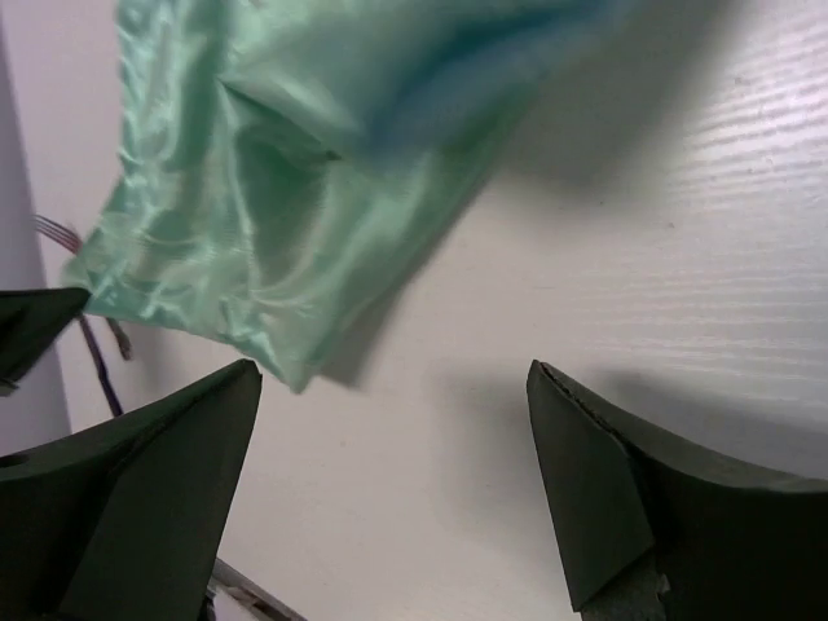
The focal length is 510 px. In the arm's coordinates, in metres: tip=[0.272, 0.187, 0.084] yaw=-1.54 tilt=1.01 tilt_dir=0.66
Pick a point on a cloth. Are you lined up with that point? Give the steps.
Cloth: pixel (265, 212)
Spot straight below the gripper: (519, 344)
Offset right in the image ~ -0.132 m
Offset up in the image ~ 0.055 m
Image right, in the arm's axes = (cos(yaw), sin(yaw)) = (cos(-1.54), sin(-1.54)) = (0.031, -1.000)
Image up, in the arm's axes = (-sin(yaw), cos(yaw)) = (1.000, 0.031)
Move = offset right * image right + offset up * image up = -0.132 * (0.031, -1.000) + 0.055 * (1.000, 0.031) = (0.051, 0.134) m
Target = tip + move = (0.272, 0.187) + (0.051, 0.134) = (0.323, 0.321) m
Distance to move = sqrt(0.051**2 + 0.134**2) = 0.143 m
Lined up (within 0.02 m)? 0.143 >= 0.02, so no
